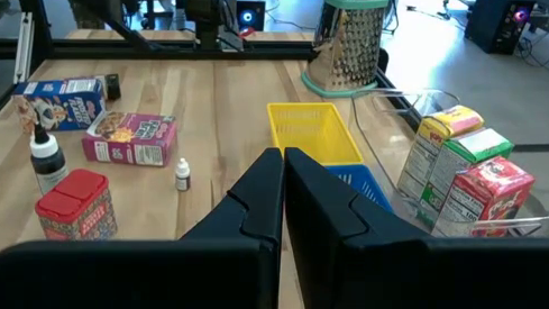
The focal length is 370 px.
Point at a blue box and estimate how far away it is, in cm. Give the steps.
Pixel: (66, 101)
Opposite edges: (57, 79), (61, 130)
Apparent size = sqrt((61 - 57)**2 + (130 - 79)**2) = 51 px
Physical size ~ 8.1 cm
Depth = focal length * physical size / apparent size = 370 * 8.1 / 51 = 58.8 cm
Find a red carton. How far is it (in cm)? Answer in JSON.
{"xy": [487, 196], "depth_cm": 34.7}
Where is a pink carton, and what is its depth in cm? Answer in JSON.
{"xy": [128, 138], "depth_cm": 51.6}
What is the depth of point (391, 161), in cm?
57.6
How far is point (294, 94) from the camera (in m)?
0.734
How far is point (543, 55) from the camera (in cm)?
304.5
